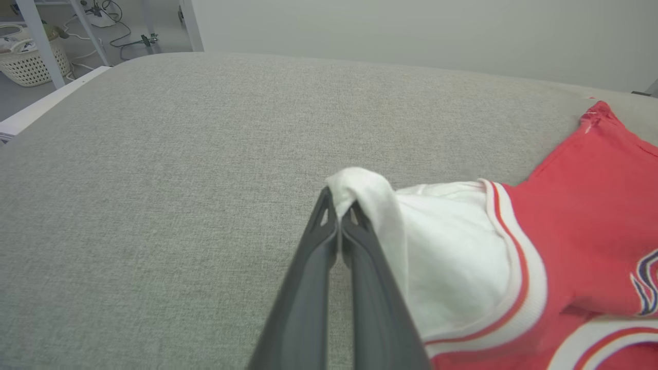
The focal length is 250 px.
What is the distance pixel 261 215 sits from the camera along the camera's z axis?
0.588 feet

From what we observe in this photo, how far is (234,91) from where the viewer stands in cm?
28.6

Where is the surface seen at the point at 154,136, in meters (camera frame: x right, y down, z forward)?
(-0.160, -0.037, 0.228)

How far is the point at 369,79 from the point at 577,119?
0.879 ft

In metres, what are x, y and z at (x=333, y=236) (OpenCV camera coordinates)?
(0.002, 0.019, 0.078)

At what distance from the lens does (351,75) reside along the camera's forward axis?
0.337 meters

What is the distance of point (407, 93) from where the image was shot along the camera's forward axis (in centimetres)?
30.6

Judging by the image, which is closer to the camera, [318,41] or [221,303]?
[221,303]

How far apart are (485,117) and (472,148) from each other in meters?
0.069

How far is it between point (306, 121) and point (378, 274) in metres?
0.207

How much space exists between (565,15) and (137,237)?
32.21 inches

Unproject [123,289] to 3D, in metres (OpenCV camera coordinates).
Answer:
(-0.121, 0.067, 0.143)

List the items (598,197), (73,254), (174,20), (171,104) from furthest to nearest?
1. (174,20)
2. (171,104)
3. (598,197)
4. (73,254)

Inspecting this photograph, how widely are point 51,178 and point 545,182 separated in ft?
1.363

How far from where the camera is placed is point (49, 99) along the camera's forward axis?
569 mm

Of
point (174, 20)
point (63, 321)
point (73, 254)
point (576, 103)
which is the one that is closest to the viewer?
point (63, 321)

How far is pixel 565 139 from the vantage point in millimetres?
263

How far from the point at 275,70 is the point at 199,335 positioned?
30.5cm

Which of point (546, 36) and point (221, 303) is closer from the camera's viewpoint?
point (221, 303)

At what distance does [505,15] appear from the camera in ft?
1.696

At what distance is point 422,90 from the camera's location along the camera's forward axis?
0.316m

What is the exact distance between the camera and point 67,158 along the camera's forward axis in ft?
0.678

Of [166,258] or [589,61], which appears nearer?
[166,258]
